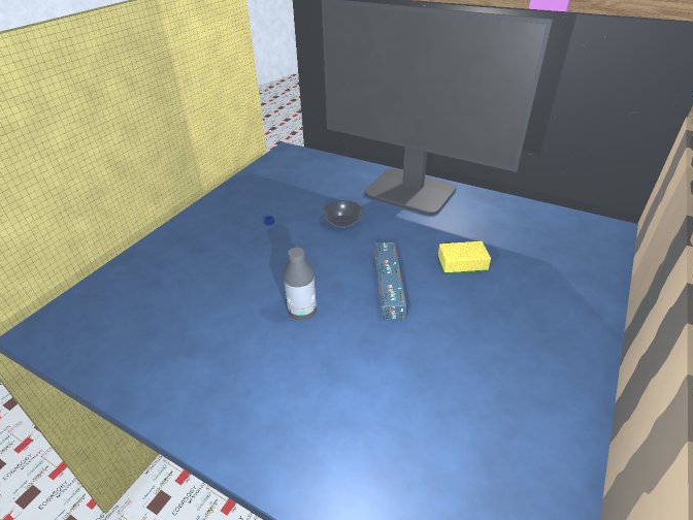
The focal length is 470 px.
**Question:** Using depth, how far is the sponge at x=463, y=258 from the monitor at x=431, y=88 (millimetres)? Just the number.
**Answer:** 418

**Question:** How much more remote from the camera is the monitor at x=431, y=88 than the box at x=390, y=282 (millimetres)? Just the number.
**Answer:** 147

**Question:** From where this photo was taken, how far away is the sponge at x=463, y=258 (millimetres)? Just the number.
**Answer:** 1026

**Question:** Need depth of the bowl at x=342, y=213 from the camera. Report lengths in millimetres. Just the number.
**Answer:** 1232

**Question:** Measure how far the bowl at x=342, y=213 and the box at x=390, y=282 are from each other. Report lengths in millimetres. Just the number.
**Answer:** 325

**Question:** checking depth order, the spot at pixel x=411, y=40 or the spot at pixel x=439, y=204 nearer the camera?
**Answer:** spot at pixel x=411, y=40

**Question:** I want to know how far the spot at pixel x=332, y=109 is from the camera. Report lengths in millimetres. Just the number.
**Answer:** 1298

